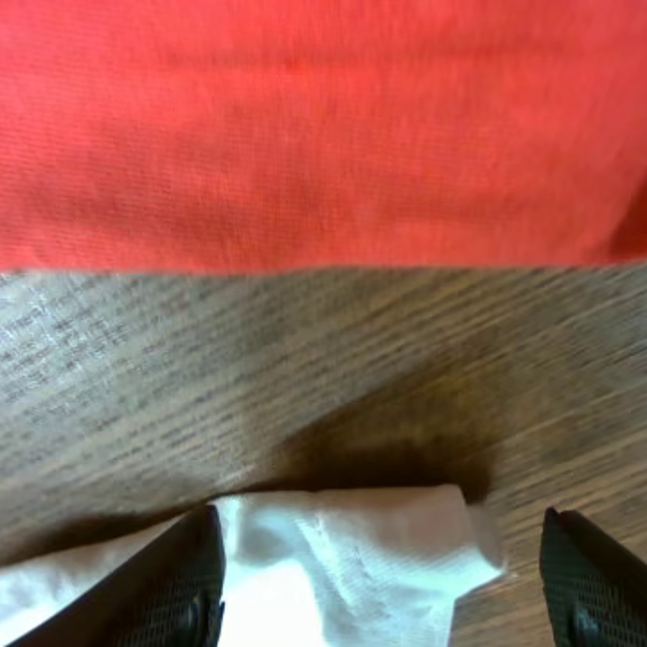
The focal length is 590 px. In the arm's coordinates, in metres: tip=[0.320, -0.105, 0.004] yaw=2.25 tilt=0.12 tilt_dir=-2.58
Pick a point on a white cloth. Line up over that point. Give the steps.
White cloth: at (354, 563)
Where the gripper would land: (394, 501)
Error right in the picture ≈ -0.007 m
Error up in the picture ≈ -0.012 m
Picture right, in the arm's axes = (cos(yaw), sin(yaw)) = (cos(2.25), sin(2.25)) = (-0.628, 0.778)
Picture up, in the arm's axes = (-sin(yaw), cos(yaw)) = (-0.778, -0.628)
Move = error right × picture right + error up × picture up = -0.007 × (-0.628, 0.778) + (-0.012) × (-0.778, -0.628) = (0.014, 0.002) m
Goal = tip + move = (0.320, -0.105) + (0.014, 0.002) = (0.334, -0.103) m
Length of the move = √(0.014² + 0.002²) = 0.014 m
Lined up to begin with (within 0.02 m)? 0.014 < 0.02, so yes
